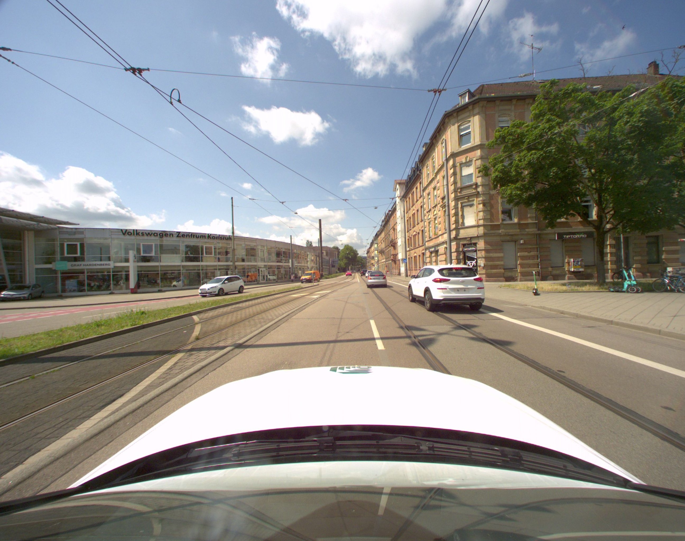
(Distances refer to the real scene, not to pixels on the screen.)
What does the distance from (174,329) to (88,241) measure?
33.0 meters

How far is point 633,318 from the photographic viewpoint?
6358 mm

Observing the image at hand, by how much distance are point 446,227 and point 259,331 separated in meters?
23.9

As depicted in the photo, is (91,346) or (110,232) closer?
(91,346)

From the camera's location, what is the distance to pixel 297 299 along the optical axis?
553 inches

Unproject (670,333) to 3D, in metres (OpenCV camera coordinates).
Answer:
(6.68, 1.32, 5.30)

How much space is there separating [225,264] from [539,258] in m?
36.4

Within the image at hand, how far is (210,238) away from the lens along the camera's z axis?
3474 cm

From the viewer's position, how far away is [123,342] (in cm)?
603

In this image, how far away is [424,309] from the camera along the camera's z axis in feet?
30.3

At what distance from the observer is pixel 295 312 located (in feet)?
31.2

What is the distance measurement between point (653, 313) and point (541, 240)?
17.5 meters

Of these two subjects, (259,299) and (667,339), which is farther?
(259,299)

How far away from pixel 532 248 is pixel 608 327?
18377mm

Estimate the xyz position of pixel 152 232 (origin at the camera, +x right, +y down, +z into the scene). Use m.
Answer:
(-23.21, -4.34, 30.62)

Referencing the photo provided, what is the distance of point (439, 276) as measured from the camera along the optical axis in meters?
8.46

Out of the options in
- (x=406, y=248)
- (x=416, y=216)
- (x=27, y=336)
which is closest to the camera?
(x=27, y=336)

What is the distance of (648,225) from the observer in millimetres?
15922

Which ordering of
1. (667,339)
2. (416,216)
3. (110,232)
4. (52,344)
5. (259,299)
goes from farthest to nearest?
(416,216), (110,232), (259,299), (52,344), (667,339)

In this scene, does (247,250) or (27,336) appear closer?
(27,336)

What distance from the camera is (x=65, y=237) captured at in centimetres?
2749

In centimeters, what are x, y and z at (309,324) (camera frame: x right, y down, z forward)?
(-108, 157, 736)

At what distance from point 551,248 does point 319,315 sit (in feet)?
74.9
